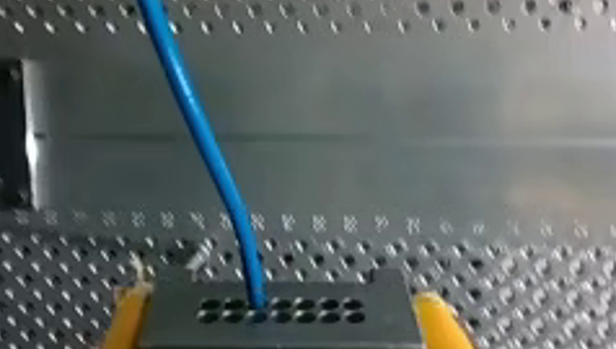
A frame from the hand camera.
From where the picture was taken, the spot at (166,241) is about 51 centimeters away.
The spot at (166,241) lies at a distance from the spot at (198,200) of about 4 centimeters.
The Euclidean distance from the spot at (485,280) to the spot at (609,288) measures 7 centimeters.
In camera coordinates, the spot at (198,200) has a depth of 50 centimeters.
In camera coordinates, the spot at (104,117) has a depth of 50 centimeters.
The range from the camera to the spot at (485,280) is 50 centimeters.
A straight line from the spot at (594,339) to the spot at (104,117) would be 34 centimeters long.
